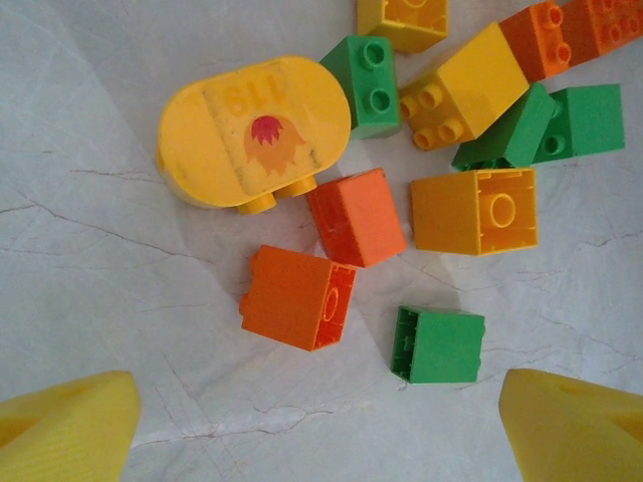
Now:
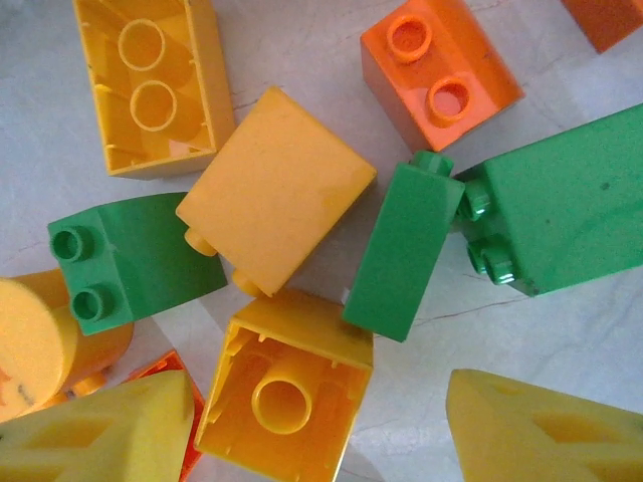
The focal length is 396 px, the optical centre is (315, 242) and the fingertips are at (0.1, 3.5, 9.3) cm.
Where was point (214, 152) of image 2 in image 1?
[445, 35]
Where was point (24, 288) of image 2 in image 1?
[332, 76]
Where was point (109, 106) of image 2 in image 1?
out of view
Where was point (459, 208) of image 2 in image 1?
[553, 110]
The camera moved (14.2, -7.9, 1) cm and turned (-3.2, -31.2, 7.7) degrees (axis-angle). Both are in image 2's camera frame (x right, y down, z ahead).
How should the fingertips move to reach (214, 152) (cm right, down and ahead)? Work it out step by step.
Same point in image 1: (445, 35)
Lens distortion: small
Corrected for the turn = (445, 35) rotated by (3.2, 31.2, -7.7) degrees = (736, -135)
Shift in x = 736 - 214 = 522 px
Pixels from centre = 736 - 315 = 421 px
Depth = (focal length × move right - pixels from centre × move ahead) / shift = (396 × 14.2 - 421 × 1) / 522 = (5623.2 - 421) / 522 = 5202.2 / 522 = 10.0 cm
Right of the camera = (x - centre x) × depth / focal length = (214 - 315) × 10.0 / 396 = -2.6 cm
Down from the camera = (y - centre y) × depth / focal length = (152 - 242) × 10.0 / 396 = -2.3 cm
From the fingertips = (right, down, depth) - fingertips = (-2.6, -2.3, 10.0) - (0.1, 3.5, 9.3) = (-2.7, -5.8, 0.7) cm
Is that point where the fingertips would close? no
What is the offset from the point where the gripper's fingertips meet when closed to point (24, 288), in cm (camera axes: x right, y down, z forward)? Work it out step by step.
Same point in image 1: (332, 76)
Lens distortion: small
Corrected for the turn = (332, 76) rotated by (3.2, 31.2, -7.7) degrees = (550, -2)
Shift in x = 550 - 24 = 526 px
Pixels from centre = 550 - 315 = 235 px
Depth = (focal length × move right - pixels from centre × move ahead) / shift = (396 × 14.2 - 235 × 1) / 526 = (5623.2 - 235) / 526 = 5388.2 / 526 = 10.2 cm
Right of the camera = (x - centre x) × depth / focal length = (24 - 315) × 10.2 / 396 = -7.5 cm
Down from the camera = (y - centre y) × depth / focal length = (288 - 242) × 10.2 / 396 = 1.2 cm
From the fingertips = (right, down, depth) - fingertips = (-7.5, 1.2, 10.2) - (0.1, 3.5, 9.3) = (-7.6, -2.3, 0.9) cm
Is that point where the fingertips would close? no
